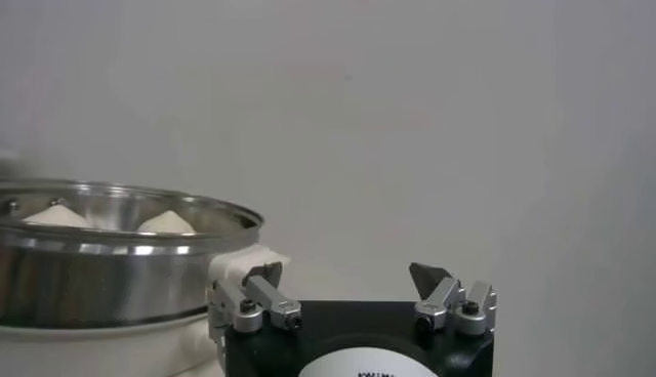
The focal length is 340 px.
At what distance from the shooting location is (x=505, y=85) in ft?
1.704

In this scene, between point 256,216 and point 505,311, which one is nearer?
point 256,216

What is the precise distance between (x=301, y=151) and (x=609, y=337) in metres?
0.563

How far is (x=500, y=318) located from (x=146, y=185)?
0.733 metres

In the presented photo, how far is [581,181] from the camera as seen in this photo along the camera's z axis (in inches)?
19.46

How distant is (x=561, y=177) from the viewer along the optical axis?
19.74 inches

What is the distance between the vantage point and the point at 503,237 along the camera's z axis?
52.6 cm

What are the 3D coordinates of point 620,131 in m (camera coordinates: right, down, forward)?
(0.416, -0.084, 0.479)

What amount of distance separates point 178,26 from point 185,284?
0.625 metres

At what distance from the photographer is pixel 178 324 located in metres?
0.295

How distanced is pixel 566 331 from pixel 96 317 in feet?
1.992

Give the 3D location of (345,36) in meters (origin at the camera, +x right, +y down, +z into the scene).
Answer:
(0.025, -0.272, 0.593)

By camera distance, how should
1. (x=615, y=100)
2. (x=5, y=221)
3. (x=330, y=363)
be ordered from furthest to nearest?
1. (x=615, y=100)
2. (x=5, y=221)
3. (x=330, y=363)

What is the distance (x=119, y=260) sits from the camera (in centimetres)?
26.5

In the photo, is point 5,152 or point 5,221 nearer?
point 5,221

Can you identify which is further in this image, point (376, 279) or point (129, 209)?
point (376, 279)

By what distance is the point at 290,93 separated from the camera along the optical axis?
0.625m

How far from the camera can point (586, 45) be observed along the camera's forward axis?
488 millimetres

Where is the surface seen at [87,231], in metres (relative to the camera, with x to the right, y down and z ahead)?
(-0.185, 0.031, 0.252)

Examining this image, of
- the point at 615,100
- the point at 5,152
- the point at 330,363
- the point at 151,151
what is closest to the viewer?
the point at 330,363

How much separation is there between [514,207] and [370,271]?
25.4 centimetres

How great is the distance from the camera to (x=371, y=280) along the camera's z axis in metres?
0.586

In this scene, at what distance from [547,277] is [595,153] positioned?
197 mm
